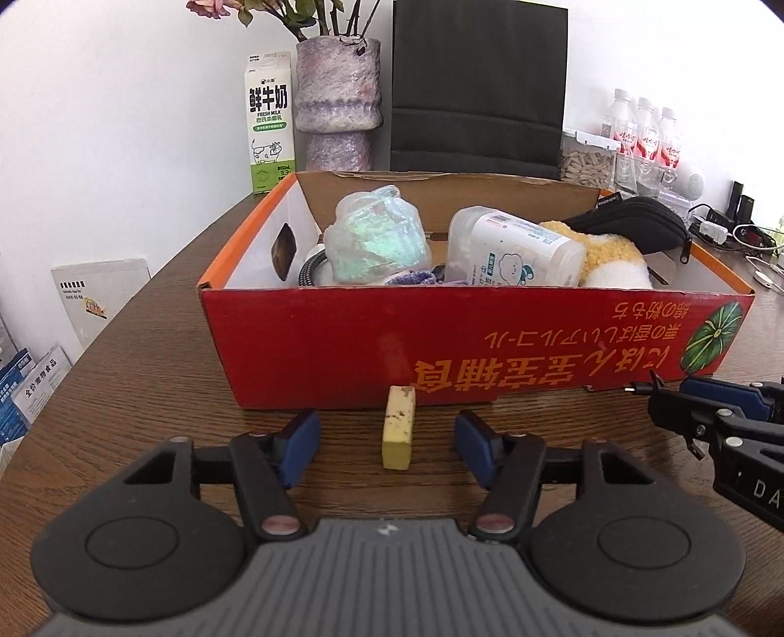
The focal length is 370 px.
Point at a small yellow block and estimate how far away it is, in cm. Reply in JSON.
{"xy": [398, 431], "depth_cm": 14.2}
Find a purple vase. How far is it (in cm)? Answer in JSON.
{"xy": [338, 98], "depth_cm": 42.9}
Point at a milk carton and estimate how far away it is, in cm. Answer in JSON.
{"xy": [271, 122], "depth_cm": 47.5}
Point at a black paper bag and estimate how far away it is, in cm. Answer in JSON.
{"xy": [477, 88], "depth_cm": 42.7}
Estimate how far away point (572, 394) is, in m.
0.18
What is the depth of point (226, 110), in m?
0.54
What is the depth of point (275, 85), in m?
0.44
